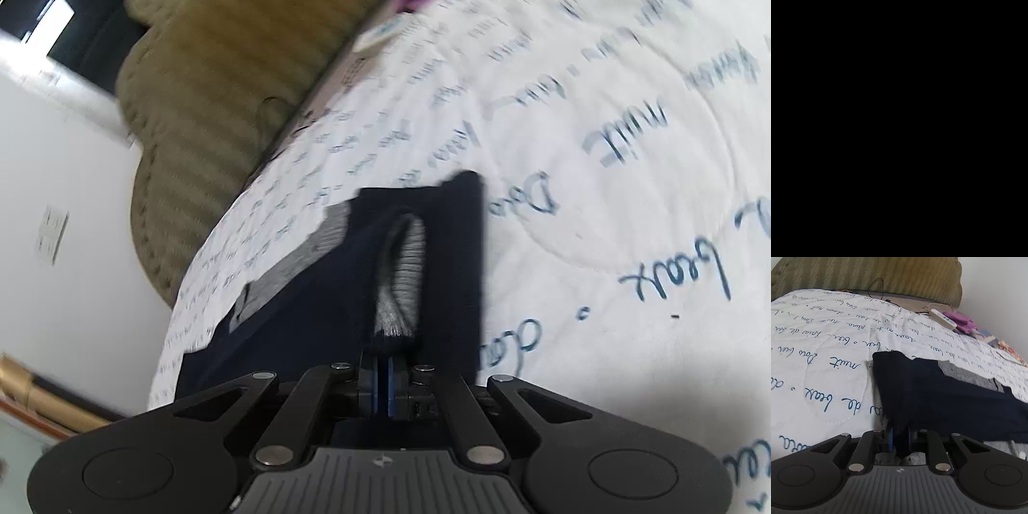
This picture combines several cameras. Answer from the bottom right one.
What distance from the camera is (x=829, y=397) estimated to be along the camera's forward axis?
0.151 meters

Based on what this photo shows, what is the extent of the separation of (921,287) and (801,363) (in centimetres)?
117.7

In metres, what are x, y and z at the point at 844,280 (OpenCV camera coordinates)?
(-0.274, -0.533, 0.568)

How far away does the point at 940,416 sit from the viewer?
0.176m

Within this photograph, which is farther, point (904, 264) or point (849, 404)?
point (904, 264)

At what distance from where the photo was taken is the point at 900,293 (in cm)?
90.5

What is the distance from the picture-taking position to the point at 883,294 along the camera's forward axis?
803mm

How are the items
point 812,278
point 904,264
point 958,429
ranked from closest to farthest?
point 958,429 < point 812,278 < point 904,264

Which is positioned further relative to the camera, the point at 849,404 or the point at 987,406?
the point at 987,406

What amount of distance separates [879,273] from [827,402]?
85.2cm

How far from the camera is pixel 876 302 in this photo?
1.319 ft

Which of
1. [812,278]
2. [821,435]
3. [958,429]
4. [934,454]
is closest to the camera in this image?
[934,454]

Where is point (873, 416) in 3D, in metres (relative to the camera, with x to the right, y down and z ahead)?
(-0.028, 0.033, 0.155)

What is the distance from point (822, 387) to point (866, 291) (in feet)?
2.587

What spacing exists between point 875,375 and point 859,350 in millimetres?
64

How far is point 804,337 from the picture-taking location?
203 mm

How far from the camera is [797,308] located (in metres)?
0.265

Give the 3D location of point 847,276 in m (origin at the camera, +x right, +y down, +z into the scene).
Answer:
(-0.260, -0.553, 0.563)

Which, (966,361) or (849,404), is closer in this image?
(849,404)

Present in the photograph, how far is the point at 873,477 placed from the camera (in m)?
0.052

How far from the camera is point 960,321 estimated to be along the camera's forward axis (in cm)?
77.6

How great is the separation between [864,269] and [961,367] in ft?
2.362

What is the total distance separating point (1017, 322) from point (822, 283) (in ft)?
6.640
